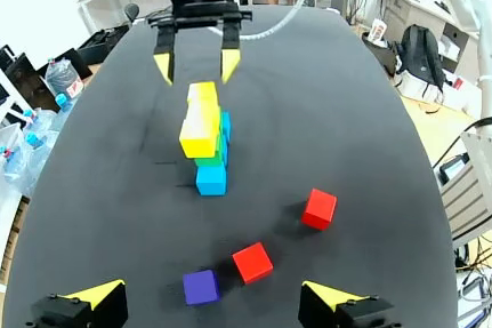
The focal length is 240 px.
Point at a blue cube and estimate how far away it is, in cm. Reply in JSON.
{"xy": [209, 175], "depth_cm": 27.3}
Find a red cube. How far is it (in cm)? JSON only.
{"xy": [252, 261], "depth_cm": 22.5}
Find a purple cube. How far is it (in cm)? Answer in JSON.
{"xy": [199, 284], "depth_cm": 22.1}
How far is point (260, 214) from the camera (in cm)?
27.6
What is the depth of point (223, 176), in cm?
27.8
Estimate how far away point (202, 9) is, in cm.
22.7
